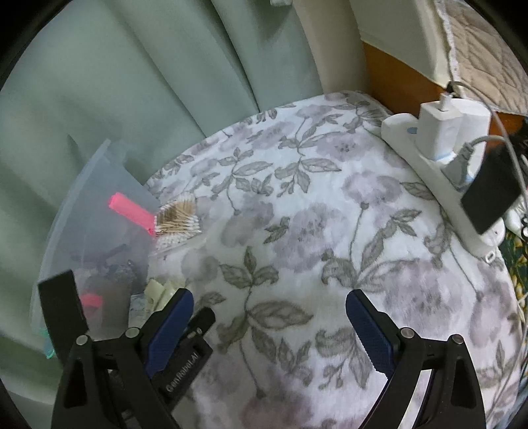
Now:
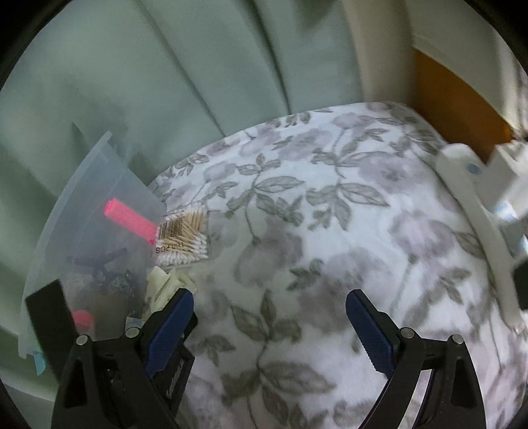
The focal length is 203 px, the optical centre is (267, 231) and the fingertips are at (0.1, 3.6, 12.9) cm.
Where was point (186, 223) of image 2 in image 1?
[179, 208]
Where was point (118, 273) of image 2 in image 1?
[120, 264]
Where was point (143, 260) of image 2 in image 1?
[143, 249]
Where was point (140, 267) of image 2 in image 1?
[141, 255]
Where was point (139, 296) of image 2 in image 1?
[141, 278]
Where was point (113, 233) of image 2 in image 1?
[117, 223]
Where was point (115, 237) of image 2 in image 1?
[119, 227]
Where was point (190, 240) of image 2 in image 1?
[185, 221]
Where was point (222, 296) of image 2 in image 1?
[213, 259]
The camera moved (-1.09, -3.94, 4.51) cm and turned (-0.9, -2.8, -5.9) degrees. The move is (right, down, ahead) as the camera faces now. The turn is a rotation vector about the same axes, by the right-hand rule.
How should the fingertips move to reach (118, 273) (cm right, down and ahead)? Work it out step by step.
Same point in image 1: (120, 264)
Lens distortion: too large to triangulate
Depth ≈ 19.7 cm
Right of the camera ≈ -18.4 cm
Down from the camera ≈ 5.1 cm
Offset = (right, down, depth) - fingertips = (-18.4, 5.1, 19.7) - (0.1, 3.6, 12.9) = (-18.5, 1.5, 6.8) cm
If I closed now, would that point be between the fingertips? no
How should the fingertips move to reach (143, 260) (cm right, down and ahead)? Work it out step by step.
Same point in image 1: (143, 249)
Lens distortion: too large to triangulate
Depth ≈ 24.4 cm
Right of the camera ≈ -17.3 cm
Down from the camera ≈ 4.0 cm
Offset = (right, down, depth) - fingertips = (-17.3, 4.0, 24.4) - (0.1, 3.6, 12.9) = (-17.4, 0.4, 11.5) cm
If I closed now, would that point be between the fingertips? no
